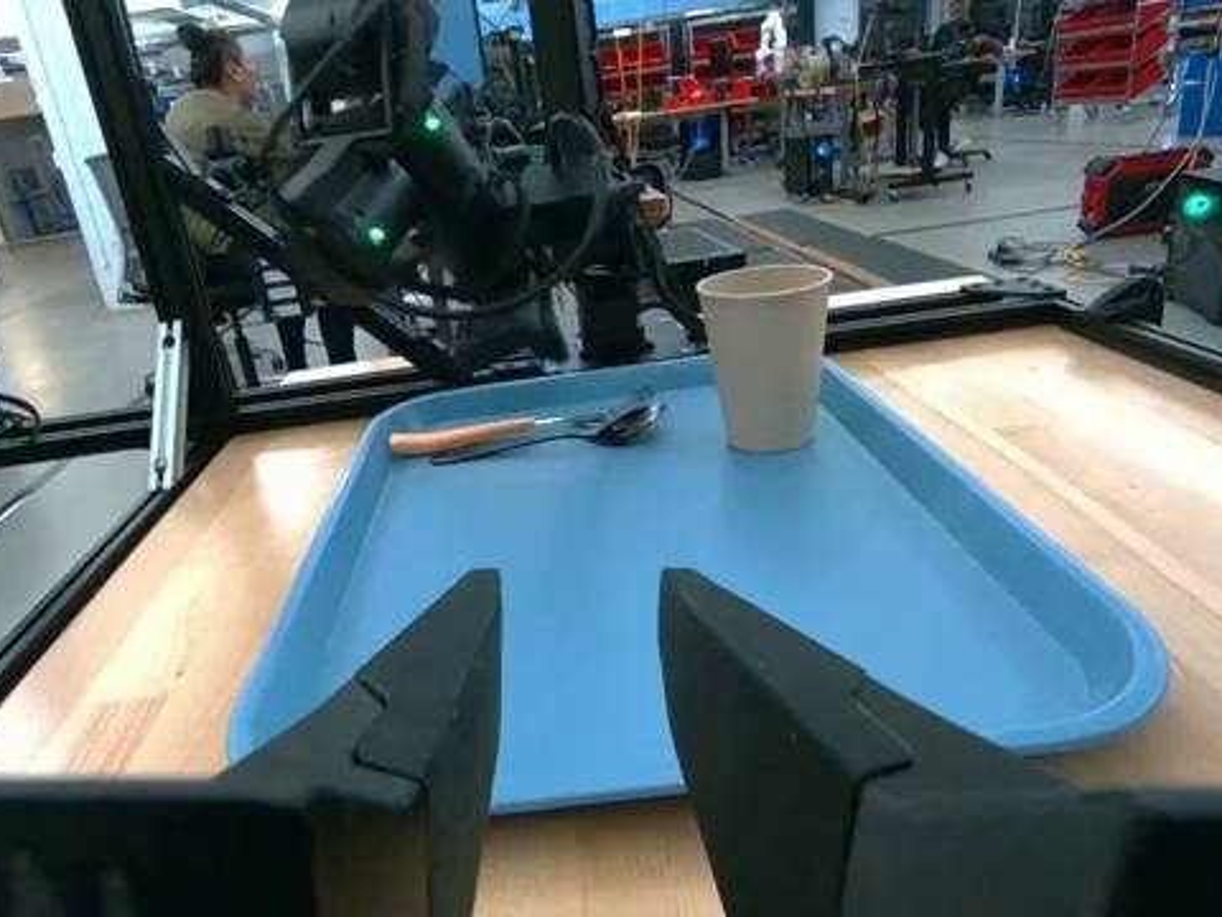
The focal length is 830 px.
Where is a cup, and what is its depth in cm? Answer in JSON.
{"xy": [765, 304], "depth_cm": 47.6}
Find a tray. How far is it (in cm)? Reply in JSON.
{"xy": [846, 531], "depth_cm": 42.2}
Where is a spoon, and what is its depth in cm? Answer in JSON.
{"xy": [612, 434], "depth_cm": 57.6}
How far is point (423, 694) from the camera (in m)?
0.068
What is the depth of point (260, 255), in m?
0.666
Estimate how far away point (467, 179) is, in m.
0.491
